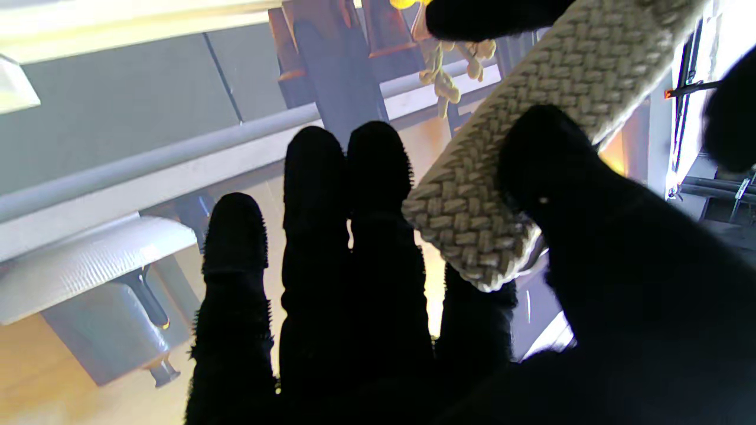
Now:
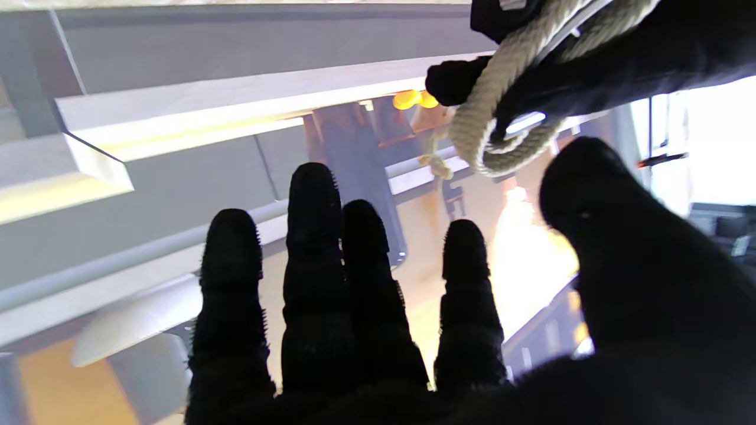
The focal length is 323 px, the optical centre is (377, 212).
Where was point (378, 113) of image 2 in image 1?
[368, 11]
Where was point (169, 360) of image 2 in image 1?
[120, 313]
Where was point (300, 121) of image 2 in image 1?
[265, 17]
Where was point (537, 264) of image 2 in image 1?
hidden
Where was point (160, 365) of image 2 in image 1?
[111, 319]
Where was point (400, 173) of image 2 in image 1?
[397, 93]
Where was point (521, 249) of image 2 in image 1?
hidden
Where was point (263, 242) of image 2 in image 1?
[227, 174]
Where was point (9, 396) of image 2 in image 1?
out of view
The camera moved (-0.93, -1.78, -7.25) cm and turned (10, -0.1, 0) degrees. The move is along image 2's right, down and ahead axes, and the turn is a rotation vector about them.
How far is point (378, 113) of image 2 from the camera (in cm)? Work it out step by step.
Same point in image 1: (368, 11)
Lens distortion: small
Corrected for the turn = (368, 11) rotated by (-10, 0.1, 0) degrees = (369, 82)
Parallax in y = 82 - 113 = -31 px
Pixels from centre = 82 - 212 = -130 px
Depth = (focal length * move down - pixels from centre * move ahead) / parallax = (323 * (-1.78) - (-130) * (-7.25)) / (-31) = (-574.94 - 942.5) / (-31) = -1517.44 / (-31) = 48.9 cm
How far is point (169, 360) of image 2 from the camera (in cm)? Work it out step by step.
Same point in image 1: (120, 313)
Lens distortion: small
Corrected for the turn = (120, 313) rotated by (-10, 0.1, 0) degrees = (102, 379)
Parallax in x = 102 - 169 = -67 px
Pixels from centre = 102 - 377 = -275 px
Depth = (focal length * move right - pixels from centre * move ahead) / parallax = (323 * (-0.93) - (-275) * (-7.25)) / (-67) = (-300.39 - 1993.75) / (-67) = -2294.14 / (-67) = 34.2 cm
